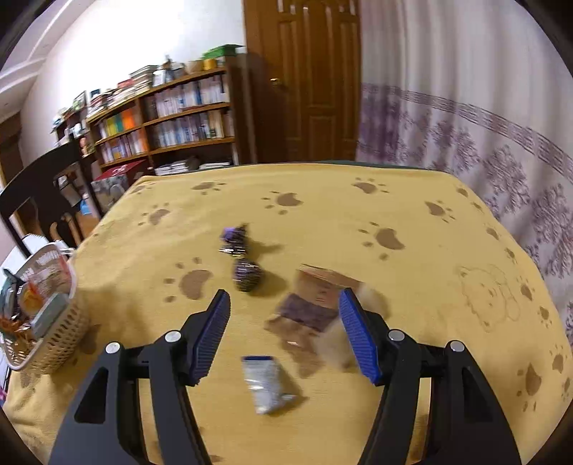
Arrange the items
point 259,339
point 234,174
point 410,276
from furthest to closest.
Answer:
point 234,174, point 410,276, point 259,339

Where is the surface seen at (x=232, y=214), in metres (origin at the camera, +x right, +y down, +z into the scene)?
(-0.080, -0.033, 0.333)

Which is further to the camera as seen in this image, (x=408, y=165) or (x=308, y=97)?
(x=308, y=97)

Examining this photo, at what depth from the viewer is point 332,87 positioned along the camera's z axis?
1.287 metres

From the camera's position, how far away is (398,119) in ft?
3.157

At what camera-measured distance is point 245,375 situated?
0.511 feet

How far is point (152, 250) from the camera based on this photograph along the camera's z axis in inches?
10.81

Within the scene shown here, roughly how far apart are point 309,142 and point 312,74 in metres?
0.545

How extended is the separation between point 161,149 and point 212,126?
1.670ft

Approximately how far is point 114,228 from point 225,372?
321 millimetres

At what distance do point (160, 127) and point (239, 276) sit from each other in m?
1.806

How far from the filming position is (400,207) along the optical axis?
328 millimetres

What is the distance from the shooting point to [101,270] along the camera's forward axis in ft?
0.787

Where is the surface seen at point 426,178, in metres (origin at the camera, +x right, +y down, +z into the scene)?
(0.312, -0.126, 0.404)

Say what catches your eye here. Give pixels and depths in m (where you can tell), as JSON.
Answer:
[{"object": "basket", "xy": [53, 340]}, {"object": "purple wrapped candy", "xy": [246, 277], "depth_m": 0.209}, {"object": "small silver-blue sachet", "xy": [266, 383], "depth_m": 0.138}, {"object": "patterned curtain", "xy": [465, 125]}, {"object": "blurred brown packet", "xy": [308, 308], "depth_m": 0.188}]

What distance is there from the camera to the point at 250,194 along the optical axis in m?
0.378

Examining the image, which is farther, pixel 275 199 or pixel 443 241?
pixel 275 199

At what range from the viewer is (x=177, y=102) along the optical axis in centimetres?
129.4
